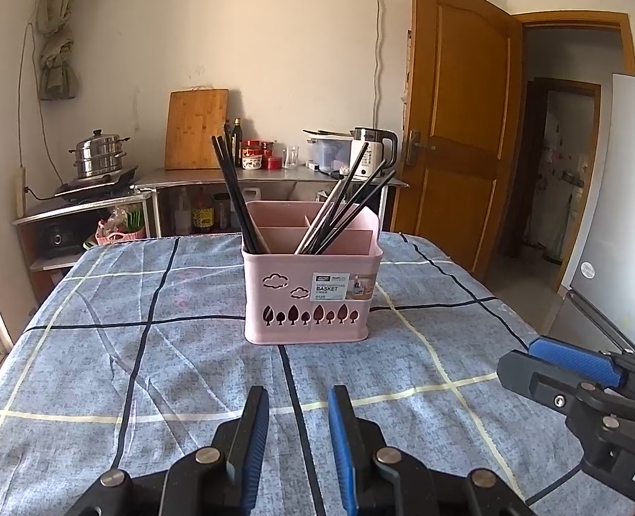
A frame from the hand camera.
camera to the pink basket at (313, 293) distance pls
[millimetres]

338mm

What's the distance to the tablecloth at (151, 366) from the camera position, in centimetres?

29.0cm

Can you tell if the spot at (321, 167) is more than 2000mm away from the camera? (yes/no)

No

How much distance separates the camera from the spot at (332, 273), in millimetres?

331mm

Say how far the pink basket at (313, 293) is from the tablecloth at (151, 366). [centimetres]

19.4cm

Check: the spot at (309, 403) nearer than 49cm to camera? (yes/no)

Yes

